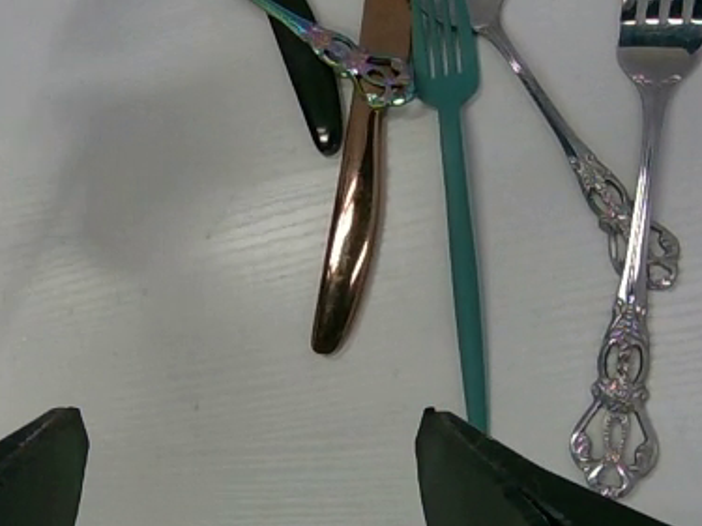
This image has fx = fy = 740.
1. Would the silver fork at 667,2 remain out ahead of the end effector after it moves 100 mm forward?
Yes.
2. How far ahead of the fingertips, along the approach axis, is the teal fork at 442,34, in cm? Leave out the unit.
16.9
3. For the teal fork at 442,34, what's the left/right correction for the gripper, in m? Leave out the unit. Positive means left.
-0.069
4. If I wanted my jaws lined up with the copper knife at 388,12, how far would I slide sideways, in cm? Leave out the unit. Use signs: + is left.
-5.1
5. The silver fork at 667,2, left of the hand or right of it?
right
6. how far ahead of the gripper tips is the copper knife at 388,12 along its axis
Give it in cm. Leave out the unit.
18.5
